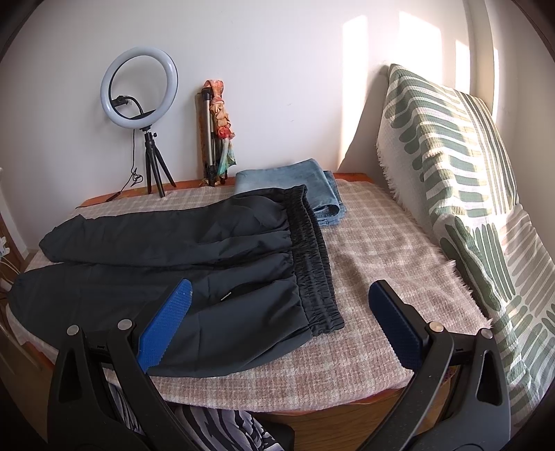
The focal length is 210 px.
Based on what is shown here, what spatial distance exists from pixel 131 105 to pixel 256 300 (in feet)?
2.205

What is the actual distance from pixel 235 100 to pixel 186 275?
0.497 metres

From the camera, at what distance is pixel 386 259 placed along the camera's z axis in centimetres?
35.6

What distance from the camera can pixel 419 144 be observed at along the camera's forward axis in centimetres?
45.0

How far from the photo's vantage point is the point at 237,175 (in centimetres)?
60.3

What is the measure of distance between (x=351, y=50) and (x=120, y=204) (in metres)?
0.868

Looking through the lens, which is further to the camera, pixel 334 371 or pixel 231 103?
pixel 231 103

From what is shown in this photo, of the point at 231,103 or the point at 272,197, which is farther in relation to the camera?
the point at 231,103

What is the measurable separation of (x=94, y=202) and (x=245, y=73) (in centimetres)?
72.5

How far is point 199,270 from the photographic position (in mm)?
327

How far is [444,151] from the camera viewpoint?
15.77 inches

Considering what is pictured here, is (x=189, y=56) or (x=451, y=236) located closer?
(x=451, y=236)

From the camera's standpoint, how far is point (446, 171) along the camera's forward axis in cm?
38.9

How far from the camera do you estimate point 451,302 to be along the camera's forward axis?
0.257 meters

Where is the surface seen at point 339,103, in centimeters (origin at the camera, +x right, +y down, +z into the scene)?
(19.0, -35.6, 57.9)

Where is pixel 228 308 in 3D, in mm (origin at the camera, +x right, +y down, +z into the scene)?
(-68, 122, 269)

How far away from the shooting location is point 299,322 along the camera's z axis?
24.9 cm
